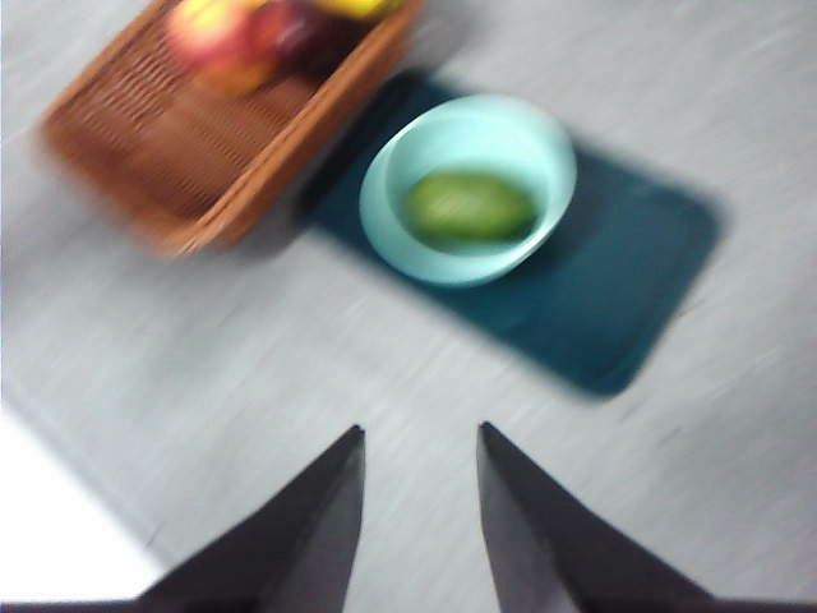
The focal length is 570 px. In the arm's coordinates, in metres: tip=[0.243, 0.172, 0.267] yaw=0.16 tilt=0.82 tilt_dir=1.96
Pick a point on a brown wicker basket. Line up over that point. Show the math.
Brown wicker basket: at (180, 153)
Going straight down, the gripper lands at: (511, 519)
Error right in the image ≈ -0.249 m
Error up in the image ≈ 0.278 m
Image right, in the arm's axes = (cos(yaw), sin(yaw)) = (cos(0.16), sin(0.16)) = (0.987, 0.159)
Image up, in the arm's axes = (-sin(yaw), cos(yaw)) = (-0.159, 0.987)
Move = error right × image right + error up × image up = -0.249 × (0.987, 0.159) + 0.278 × (-0.159, 0.987) = (-0.290, 0.235) m
Goal = tip + move = (0.243, 0.172) + (-0.290, 0.235) = (-0.047, 0.407) m
Length of the move = √((-0.290)² + 0.235²) = 0.373 m
Lined up already (within 0.02 m)? 0.373 ≥ 0.02, so no
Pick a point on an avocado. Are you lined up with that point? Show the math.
Avocado: at (469, 208)
Going straight down, the gripper lands at: (511, 519)
Error right in the image ≈ -0.011 m
Error up in the image ≈ 0.176 m
Image right, in the arm's axes = (cos(yaw), sin(yaw)) = (cos(0.16), sin(0.16)) = (0.987, 0.159)
Image up, in the arm's axes = (-sin(yaw), cos(yaw)) = (-0.159, 0.987)
Move = error right × image right + error up × image up = -0.011 × (0.987, 0.159) + 0.176 × (-0.159, 0.987) = (-0.039, 0.172) m
Goal = tip + move = (0.243, 0.172) + (-0.039, 0.172) = (0.204, 0.344) m
Length of the move = √((-0.039)² + 0.172²) = 0.176 m
Lined up (within 0.02 m)? 0.176 ≥ 0.02, so no
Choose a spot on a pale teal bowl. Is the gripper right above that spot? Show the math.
Pale teal bowl: at (543, 153)
Going straight down, the gripper lands at: (511, 519)
Error right in the image ≈ 0.036 m
Error up in the image ≈ 0.206 m
Image right, in the arm's axes = (cos(yaw), sin(yaw)) = (cos(0.16), sin(0.16)) = (0.987, 0.159)
Image up, in the arm's axes = (-sin(yaw), cos(yaw)) = (-0.159, 0.987)
Move = error right × image right + error up × image up = 0.036 × (0.987, 0.159) + 0.206 × (-0.159, 0.987) = (0.003, 0.209) m
Goal = tip + move = (0.243, 0.172) + (0.003, 0.209) = (0.246, 0.381) m
Length of the move = √(0.003² + 0.209²) = 0.209 m
Lined up (within 0.02 m)? 0.209 ≥ 0.02, so no
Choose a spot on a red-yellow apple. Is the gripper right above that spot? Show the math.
Red-yellow apple: at (211, 31)
Going straight down, the gripper lands at: (511, 519)
Error right in the image ≈ -0.194 m
Error up in the image ≈ 0.333 m
Image right, in the arm's axes = (cos(yaw), sin(yaw)) = (cos(0.16), sin(0.16)) = (0.987, 0.159)
Image up, in the arm's axes = (-sin(yaw), cos(yaw)) = (-0.159, 0.987)
Move = error right × image right + error up × image up = -0.194 × (0.987, 0.159) + 0.333 × (-0.159, 0.987) = (-0.244, 0.298) m
Goal = tip + move = (0.243, 0.172) + (-0.244, 0.298) = (-0.001, 0.470) m
Length of the move = √((-0.244)² + 0.298²) = 0.385 m
Lined up (within 0.02 m)? 0.385 ≥ 0.02, so no
